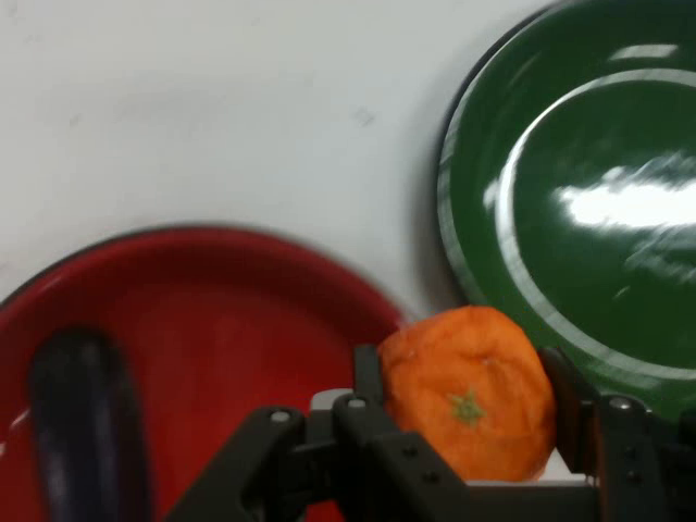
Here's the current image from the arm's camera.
**please estimate depth for the surface at (53, 224)
Measure in cm. Digits only.**
31.7

**What's the straight distance from the surface at (501, 147) over to the surface at (661, 81) in cm? Digits only.**
8.5

**Find the depth of the surface at (309, 24). Measure in cm. Digits only.**
33.4

**Straight-line distance, the surface at (53, 224) to the surface at (117, 350) in cm? Digits only.**
7.3

**How far away does the surface at (661, 81) sit from the point where this was shot in cm? Digits only.**
32.0

**how much deeper in the frame is the surface at (42, 22) than the surface at (117, 350)
Measure in cm. Digits only.**
4.5

**How far away from the viewer does the surface at (1, 238) sit in cm? Digits only.**
31.6

**How far from the camera would you say the surface at (501, 147) is in cm? Digits only.**
31.1

